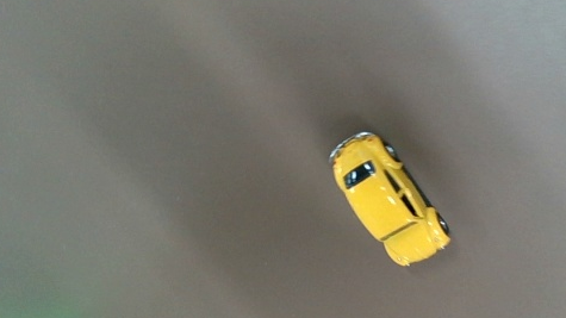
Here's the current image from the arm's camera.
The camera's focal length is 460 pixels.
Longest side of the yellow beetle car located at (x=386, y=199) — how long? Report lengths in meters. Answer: approx. 0.104 meters
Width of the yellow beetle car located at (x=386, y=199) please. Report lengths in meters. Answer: approx. 0.047 meters
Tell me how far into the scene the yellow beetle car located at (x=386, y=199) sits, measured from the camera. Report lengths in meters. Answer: approx. 0.318 meters
